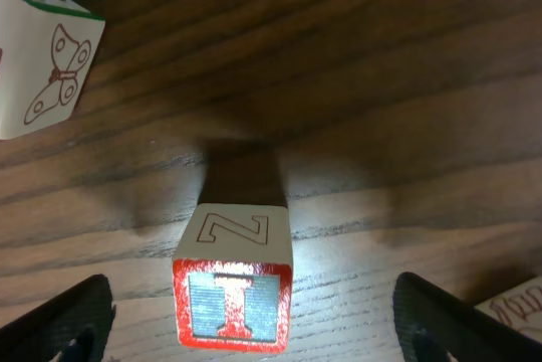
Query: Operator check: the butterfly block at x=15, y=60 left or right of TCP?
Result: Left
